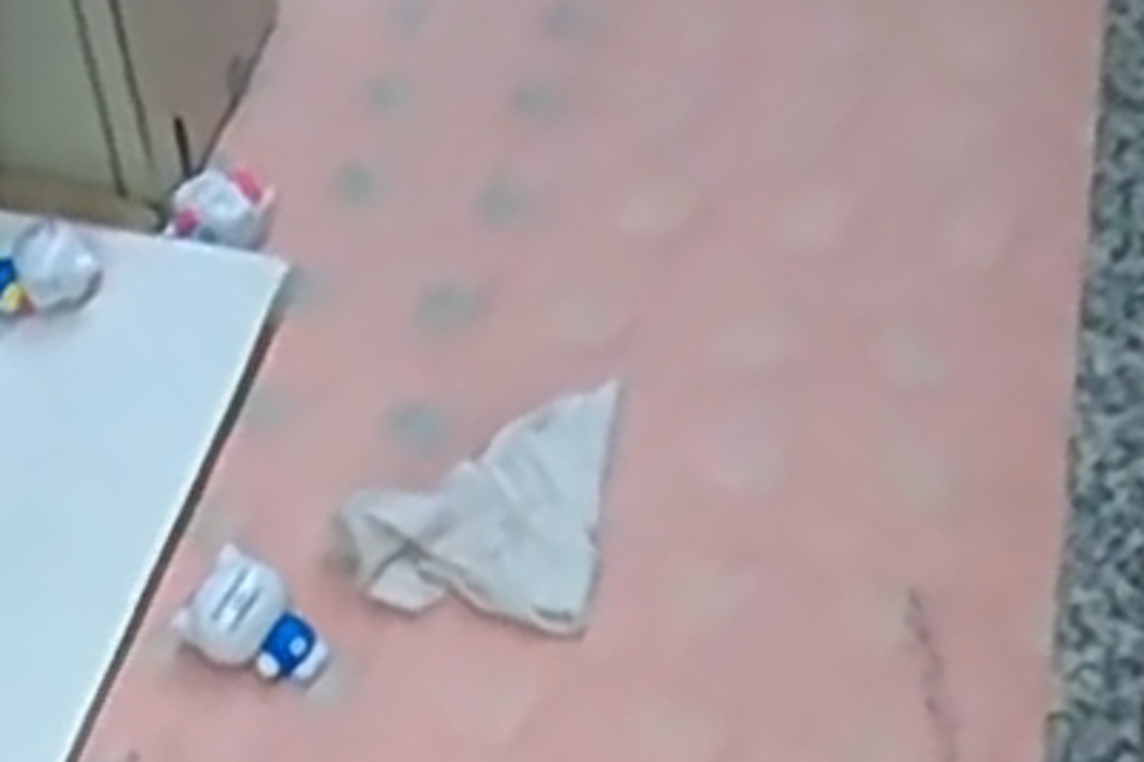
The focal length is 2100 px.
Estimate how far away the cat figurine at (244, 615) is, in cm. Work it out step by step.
Edges: (196, 587), (324, 668)
True span ~ 3.6 cm
Span in the image = sqrt((324 - 196)**2 + (668 - 587)**2) = 151 px
Distance = focal length * true span / span in the image = 2100 * 3.6 / 151 = 50.1 cm
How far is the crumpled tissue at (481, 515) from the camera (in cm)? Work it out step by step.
Edges: (339, 511), (603, 511)
True span ~ 6.5 cm
Span in the image = 603 - 339 = 264 px
Distance = focal length * true span / span in the image = 2100 * 6.5 / 264 = 51.7 cm
